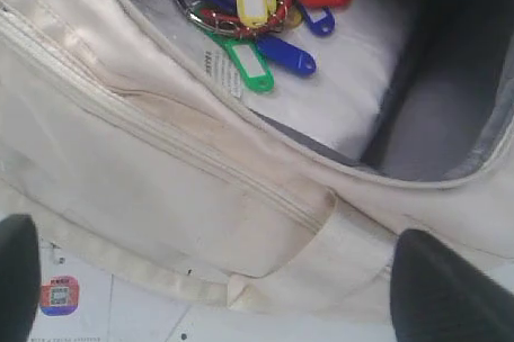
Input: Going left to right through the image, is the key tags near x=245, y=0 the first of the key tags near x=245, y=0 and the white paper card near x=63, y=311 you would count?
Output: no
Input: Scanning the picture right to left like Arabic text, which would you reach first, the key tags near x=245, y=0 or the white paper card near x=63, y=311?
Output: the key tags
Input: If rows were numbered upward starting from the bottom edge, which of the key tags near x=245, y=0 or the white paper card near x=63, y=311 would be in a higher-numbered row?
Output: the key tags
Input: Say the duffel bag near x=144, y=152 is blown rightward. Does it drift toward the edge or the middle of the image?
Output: the middle
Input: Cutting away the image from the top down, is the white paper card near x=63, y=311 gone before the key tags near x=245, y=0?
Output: no
